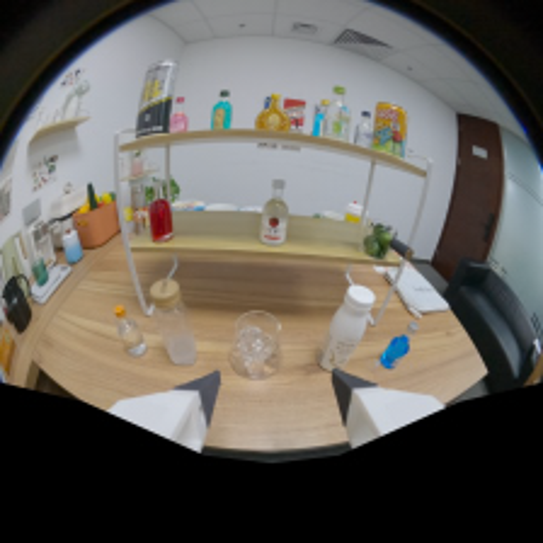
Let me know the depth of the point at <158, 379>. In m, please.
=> 0.267 metres
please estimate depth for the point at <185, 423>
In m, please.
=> 0.067 metres
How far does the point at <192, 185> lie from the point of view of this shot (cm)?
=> 193.7 centimetres
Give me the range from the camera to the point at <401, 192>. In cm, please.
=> 201.9 centimetres
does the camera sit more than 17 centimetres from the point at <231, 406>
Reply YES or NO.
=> YES
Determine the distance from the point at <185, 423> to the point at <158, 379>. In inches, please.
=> 10.4 inches
